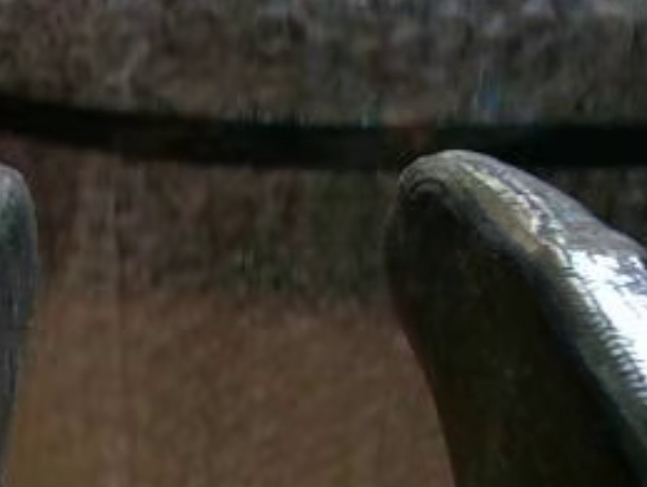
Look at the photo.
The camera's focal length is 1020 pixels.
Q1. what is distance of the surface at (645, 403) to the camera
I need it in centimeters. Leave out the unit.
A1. 6.6

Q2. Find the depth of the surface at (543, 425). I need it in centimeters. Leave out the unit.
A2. 7.6

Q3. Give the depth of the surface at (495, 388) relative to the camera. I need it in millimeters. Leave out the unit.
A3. 85

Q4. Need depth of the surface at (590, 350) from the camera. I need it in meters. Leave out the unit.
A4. 0.070

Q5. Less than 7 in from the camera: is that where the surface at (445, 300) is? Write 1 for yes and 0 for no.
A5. 1

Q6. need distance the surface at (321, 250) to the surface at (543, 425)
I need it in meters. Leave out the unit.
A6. 0.176

